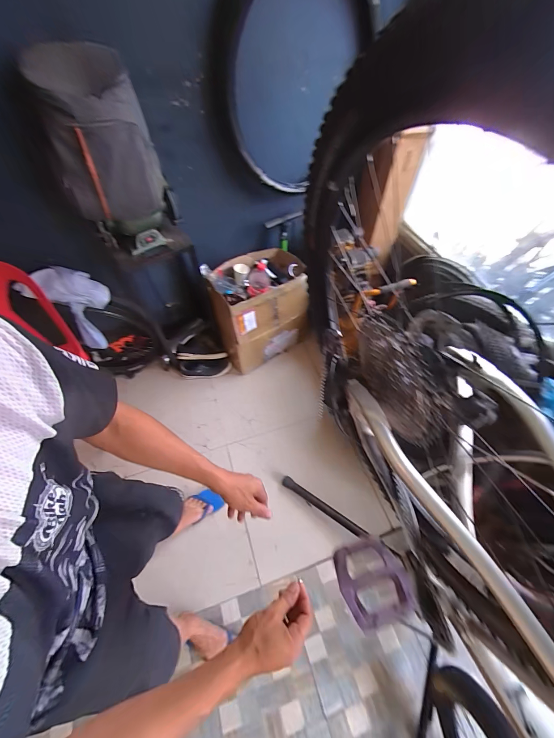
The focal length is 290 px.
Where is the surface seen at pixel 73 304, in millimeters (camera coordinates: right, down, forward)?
(-809, -256, 1150)

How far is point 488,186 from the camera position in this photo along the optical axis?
1.25 m

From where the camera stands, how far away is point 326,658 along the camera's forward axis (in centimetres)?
101.7

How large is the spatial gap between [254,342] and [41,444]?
3.912 feet

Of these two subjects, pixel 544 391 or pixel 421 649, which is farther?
pixel 421 649

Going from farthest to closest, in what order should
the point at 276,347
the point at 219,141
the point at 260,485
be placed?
the point at 276,347, the point at 219,141, the point at 260,485

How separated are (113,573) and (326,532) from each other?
0.88 metres

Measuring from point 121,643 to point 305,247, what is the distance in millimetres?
1467

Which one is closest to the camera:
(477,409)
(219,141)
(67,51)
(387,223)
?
(477,409)

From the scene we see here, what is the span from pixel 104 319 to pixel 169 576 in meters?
1.13

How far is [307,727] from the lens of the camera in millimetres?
924

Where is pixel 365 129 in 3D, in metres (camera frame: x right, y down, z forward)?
(0.096, -0.259, 0.312)

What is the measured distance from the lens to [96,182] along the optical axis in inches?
33.24

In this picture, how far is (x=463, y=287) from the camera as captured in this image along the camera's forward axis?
3.493 feet

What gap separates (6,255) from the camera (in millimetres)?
1331

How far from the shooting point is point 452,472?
18.45 inches

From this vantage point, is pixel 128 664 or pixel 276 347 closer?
pixel 128 664

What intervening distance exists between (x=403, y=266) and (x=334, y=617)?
1.46 meters

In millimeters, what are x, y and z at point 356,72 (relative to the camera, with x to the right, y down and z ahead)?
(79, -293, 285)

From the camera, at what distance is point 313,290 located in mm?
1592

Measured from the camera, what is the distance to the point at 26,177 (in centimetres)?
109.2

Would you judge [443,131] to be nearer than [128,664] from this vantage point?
No

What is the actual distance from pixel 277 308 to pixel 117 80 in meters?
0.88
